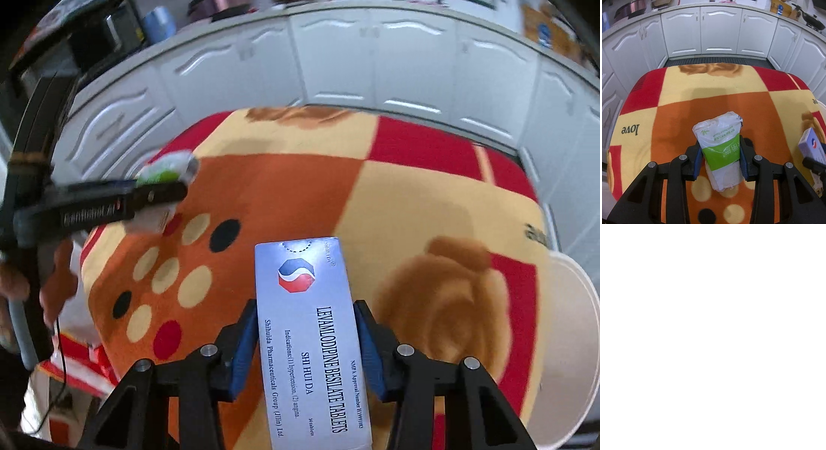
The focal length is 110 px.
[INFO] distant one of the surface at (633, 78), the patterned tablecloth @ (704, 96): The surface at (633, 78)
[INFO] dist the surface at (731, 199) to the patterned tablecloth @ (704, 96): 0.193 meters
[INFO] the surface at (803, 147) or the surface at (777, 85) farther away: The surface at (777, 85)
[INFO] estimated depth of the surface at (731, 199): 0.113 meters
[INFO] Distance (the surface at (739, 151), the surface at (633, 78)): 0.828 meters
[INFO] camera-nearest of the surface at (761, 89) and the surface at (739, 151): The surface at (739, 151)
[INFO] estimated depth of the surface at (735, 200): 0.111 meters
